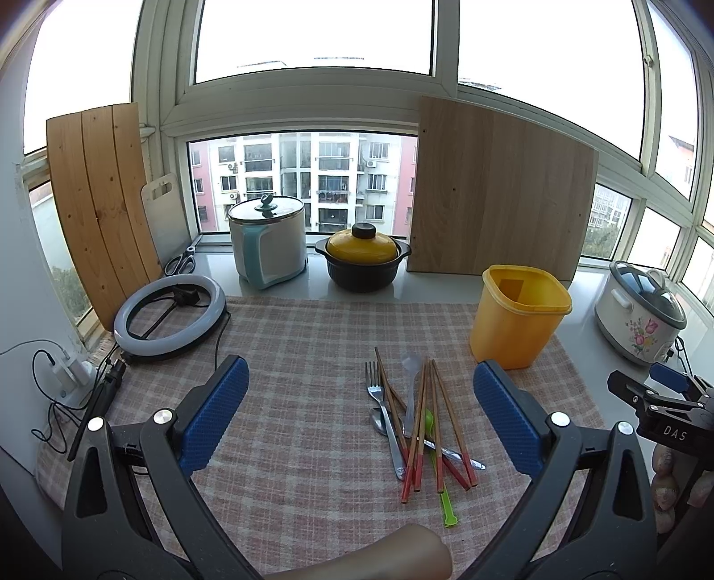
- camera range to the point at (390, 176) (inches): 26.4
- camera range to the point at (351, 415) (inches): 13.0
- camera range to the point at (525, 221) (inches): 23.2
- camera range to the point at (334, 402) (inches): 13.6
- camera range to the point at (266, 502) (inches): 8.6
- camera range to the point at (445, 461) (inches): 10.4
